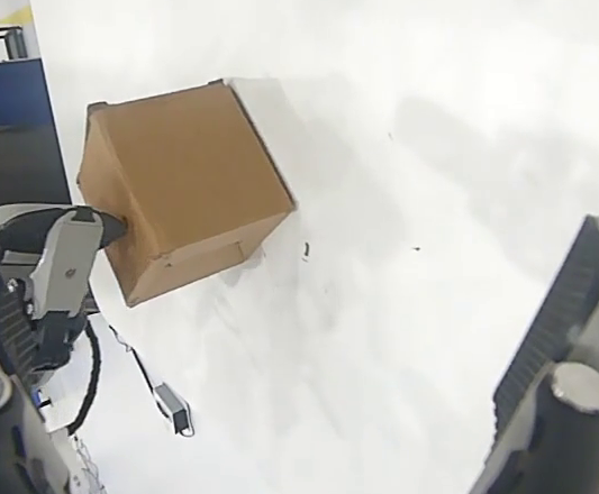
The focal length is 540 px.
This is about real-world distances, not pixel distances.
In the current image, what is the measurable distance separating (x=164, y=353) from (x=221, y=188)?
288mm

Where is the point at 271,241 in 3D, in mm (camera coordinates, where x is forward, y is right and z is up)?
(309, -11, 4)

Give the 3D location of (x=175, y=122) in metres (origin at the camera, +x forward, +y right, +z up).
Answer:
(0.270, -0.059, 0.065)

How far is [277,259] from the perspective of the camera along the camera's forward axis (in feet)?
1.013

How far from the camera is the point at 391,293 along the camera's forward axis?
245 millimetres

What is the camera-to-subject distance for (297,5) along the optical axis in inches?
9.39

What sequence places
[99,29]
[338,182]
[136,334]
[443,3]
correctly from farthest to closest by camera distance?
[136,334] → [99,29] → [338,182] → [443,3]

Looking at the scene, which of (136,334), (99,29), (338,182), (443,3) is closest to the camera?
(443,3)

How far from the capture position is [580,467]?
70mm

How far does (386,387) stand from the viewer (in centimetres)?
26.7

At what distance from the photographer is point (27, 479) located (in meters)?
0.071

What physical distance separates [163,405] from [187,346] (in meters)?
0.125

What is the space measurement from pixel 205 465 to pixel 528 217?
0.421 meters

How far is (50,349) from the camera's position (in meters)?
0.262

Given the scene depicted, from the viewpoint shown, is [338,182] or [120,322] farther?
[120,322]

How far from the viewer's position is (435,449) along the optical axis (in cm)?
25.2

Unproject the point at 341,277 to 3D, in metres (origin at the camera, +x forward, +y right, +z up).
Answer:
(0.268, 0.024, -0.014)

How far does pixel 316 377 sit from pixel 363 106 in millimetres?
160

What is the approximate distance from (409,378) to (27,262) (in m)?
0.205

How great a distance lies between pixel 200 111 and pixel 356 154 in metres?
0.092

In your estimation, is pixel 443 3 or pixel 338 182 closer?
pixel 443 3

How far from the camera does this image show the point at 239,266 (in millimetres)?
344
